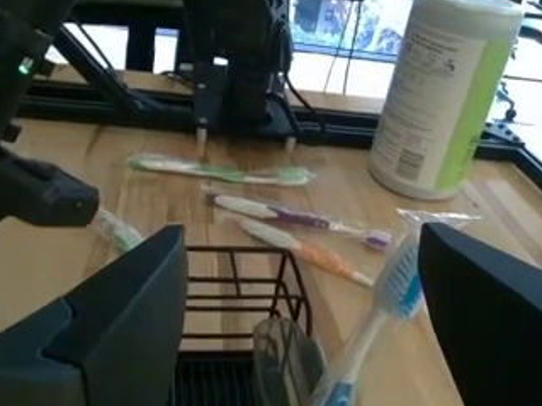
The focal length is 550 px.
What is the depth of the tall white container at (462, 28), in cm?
56.7
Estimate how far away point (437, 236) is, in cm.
9.8
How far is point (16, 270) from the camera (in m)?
0.413
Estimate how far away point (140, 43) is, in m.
1.105
